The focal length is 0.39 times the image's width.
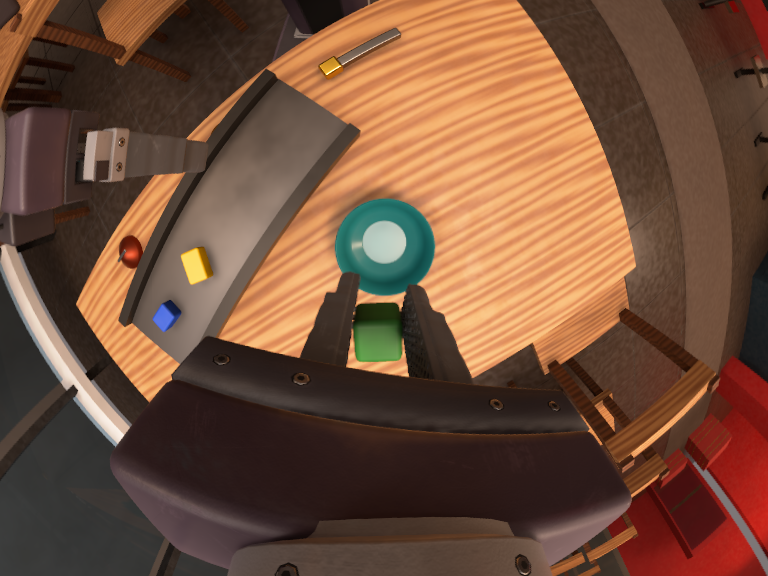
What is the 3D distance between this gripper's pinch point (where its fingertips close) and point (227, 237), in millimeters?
291

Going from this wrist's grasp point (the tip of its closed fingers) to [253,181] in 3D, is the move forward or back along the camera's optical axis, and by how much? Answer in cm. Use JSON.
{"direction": "forward", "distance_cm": 17.0}

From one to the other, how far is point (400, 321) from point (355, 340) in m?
0.028

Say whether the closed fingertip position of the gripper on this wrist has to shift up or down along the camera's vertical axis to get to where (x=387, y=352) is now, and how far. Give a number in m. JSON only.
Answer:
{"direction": "down", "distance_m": 0.032}

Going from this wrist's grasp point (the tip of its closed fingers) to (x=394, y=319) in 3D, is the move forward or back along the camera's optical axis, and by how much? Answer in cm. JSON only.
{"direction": "back", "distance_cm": 2.3}

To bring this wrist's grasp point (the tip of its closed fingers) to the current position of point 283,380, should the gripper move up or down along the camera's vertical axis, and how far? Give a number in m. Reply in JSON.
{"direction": "down", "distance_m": 0.016}

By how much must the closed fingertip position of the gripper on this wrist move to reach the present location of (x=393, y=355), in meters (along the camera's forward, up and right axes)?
(-0.019, -0.034, 0.008)

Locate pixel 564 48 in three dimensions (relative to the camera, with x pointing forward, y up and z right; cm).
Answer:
(91.9, 117.9, 88.9)

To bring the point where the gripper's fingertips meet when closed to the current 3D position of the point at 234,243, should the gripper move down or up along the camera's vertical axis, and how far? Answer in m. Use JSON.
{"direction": "up", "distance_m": 0.067}

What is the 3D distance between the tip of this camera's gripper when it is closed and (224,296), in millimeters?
280

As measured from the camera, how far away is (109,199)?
1.123 meters

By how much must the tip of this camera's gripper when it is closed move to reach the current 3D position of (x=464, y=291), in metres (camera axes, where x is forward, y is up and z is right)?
(0.322, -0.001, 0.144)

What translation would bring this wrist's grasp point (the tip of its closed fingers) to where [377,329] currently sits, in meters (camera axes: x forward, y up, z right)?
(-0.025, -0.018, -0.001)

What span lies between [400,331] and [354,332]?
2.6 cm

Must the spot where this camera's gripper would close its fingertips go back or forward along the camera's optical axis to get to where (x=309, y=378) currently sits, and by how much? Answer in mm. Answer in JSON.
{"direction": "back", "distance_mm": 119}

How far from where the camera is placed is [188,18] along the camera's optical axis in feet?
2.661

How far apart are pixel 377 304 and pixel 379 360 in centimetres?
3.5

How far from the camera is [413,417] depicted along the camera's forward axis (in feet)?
0.202

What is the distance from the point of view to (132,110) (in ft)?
3.161

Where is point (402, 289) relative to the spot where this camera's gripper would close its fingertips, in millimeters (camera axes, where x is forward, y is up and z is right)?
(263, 3, 30)
